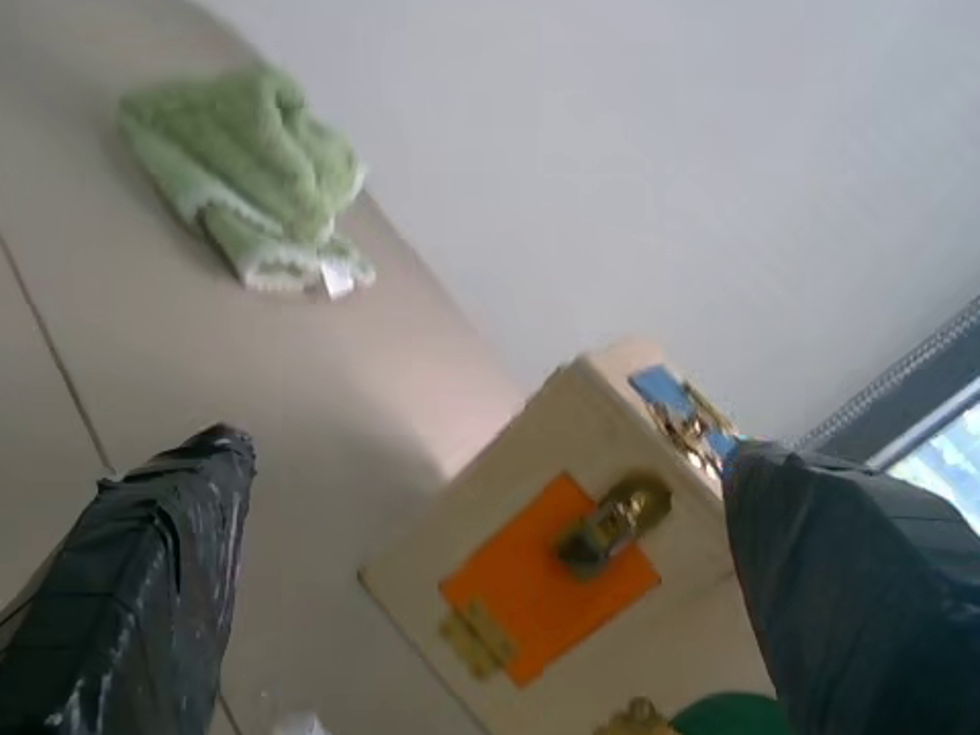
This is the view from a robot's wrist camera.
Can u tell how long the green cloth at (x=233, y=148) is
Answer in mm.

Around 148 millimetres

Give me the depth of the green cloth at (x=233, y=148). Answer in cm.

Around 42.0 centimetres

